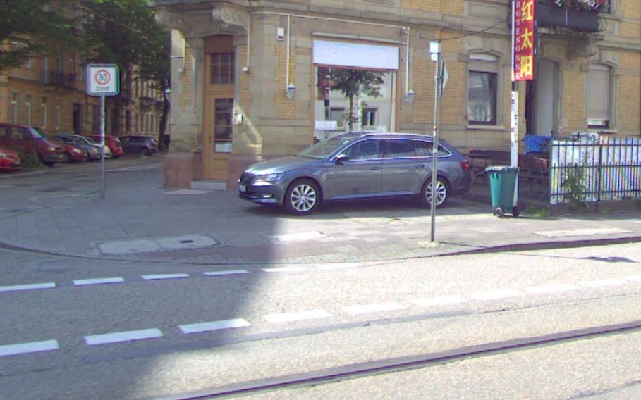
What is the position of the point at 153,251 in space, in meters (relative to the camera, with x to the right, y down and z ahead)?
(-2.13, 0.62, 9.50)

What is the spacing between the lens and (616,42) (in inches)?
844

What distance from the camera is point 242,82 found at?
681 inches

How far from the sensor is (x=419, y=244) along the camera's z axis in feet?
31.7

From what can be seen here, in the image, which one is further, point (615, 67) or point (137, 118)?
point (137, 118)

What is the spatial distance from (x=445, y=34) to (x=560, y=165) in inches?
270

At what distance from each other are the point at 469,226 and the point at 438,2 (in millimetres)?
9869

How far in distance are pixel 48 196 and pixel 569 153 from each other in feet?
39.3

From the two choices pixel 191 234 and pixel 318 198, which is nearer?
pixel 191 234

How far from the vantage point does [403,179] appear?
13739mm

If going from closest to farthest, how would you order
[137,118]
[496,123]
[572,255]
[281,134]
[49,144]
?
[572,255]
[281,134]
[496,123]
[49,144]
[137,118]

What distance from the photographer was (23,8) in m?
30.0

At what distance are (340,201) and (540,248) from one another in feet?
17.4

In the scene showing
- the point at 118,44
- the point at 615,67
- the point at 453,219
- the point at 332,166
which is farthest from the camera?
the point at 118,44

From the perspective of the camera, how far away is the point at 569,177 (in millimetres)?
13598

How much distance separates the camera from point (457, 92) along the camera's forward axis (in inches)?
761

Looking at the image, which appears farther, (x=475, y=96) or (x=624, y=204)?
(x=475, y=96)

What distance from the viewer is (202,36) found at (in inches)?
714

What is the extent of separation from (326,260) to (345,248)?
1108 millimetres

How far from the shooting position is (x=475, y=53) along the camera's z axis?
19.8 m

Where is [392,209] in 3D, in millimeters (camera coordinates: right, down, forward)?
(1377, 172, 13124)

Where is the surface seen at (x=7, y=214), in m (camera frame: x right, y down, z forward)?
(-5.43, 0.21, 13.16)

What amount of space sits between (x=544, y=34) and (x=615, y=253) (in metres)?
13.2
